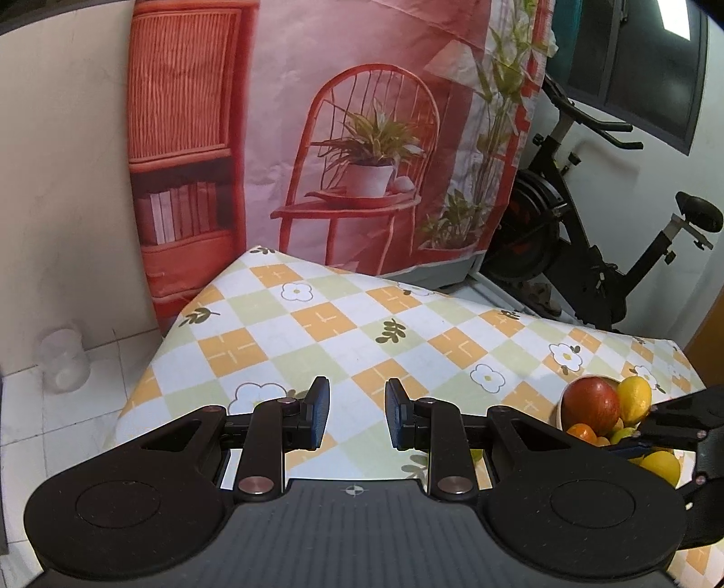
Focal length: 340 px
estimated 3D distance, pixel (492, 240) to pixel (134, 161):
135.4 centimetres
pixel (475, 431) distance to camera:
9.5 centimetres
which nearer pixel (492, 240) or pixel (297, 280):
pixel (297, 280)
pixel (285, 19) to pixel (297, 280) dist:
47.3 centimetres
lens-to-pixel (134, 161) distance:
43.9 centimetres
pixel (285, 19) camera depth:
42.5 centimetres
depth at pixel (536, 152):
113.9 centimetres
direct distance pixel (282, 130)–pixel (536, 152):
108.5 centimetres
